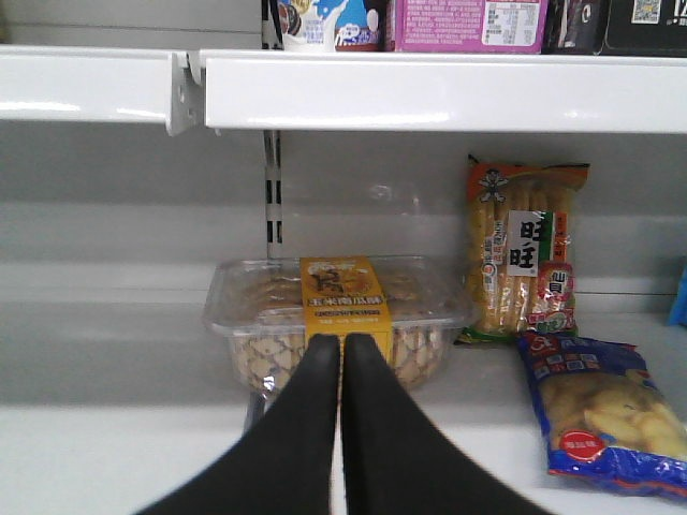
**Question:** From where this photo was taken, how far away is the spot at x=263, y=305?
**Answer:** It's roughly 473 millimeters from the lens.

**Question:** From where this photo was taken, how far away is the spot at x=8, y=186?
**Answer:** It's roughly 617 millimeters from the lens.

**Question:** From where this photo was taken, how far away is the spot at x=340, y=174?
**Answer:** It's roughly 616 millimeters from the lens.

**Question:** From where this photo was taken, how far away is the spot at x=491, y=374?
**Answer:** It's roughly 534 millimeters from the lens.

